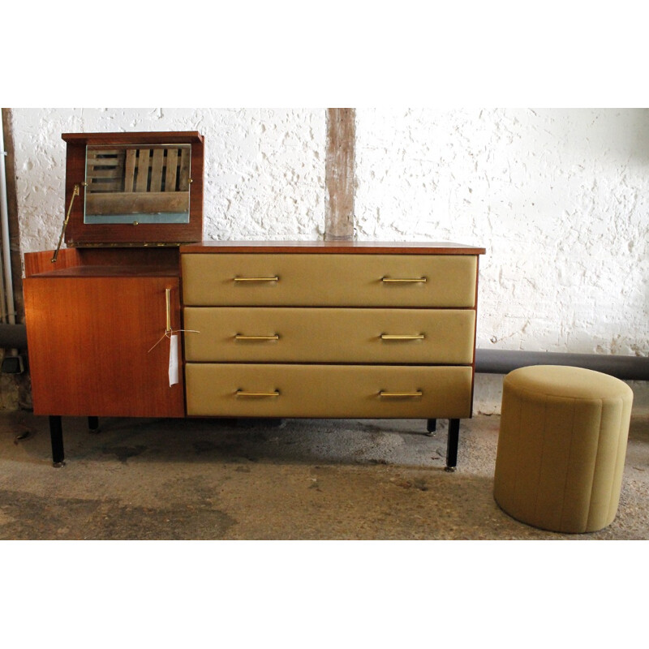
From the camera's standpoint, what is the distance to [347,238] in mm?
2832

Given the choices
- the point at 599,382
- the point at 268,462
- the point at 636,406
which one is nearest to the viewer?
the point at 599,382

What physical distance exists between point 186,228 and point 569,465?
6.45 feet

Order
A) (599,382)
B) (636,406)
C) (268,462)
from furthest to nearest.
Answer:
1. (636,406)
2. (268,462)
3. (599,382)

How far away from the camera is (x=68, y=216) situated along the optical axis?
2543 millimetres

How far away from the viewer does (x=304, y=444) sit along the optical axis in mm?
2646

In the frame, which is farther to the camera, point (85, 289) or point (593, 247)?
point (593, 247)

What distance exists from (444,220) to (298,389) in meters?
1.26

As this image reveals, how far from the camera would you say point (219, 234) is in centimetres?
286

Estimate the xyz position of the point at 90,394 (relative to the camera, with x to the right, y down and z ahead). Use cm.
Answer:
(-100, 30, 227)

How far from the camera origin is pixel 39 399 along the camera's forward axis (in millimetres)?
2283

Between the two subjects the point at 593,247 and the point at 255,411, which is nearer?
the point at 255,411

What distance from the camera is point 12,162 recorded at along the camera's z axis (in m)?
2.85

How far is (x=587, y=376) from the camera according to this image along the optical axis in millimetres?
2020

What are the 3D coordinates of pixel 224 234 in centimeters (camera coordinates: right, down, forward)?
(-54, -49, 285)

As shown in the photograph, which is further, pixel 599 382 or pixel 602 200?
pixel 602 200

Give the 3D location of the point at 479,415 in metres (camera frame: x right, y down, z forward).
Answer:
(0.88, 0.52, 3.01)

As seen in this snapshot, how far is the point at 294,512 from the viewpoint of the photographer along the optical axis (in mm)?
2012

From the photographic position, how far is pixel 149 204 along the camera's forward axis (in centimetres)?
262

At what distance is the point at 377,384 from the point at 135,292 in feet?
3.50

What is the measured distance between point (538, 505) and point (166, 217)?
81.8 inches

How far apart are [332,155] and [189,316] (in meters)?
1.19

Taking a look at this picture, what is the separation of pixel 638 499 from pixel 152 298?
6.99 ft
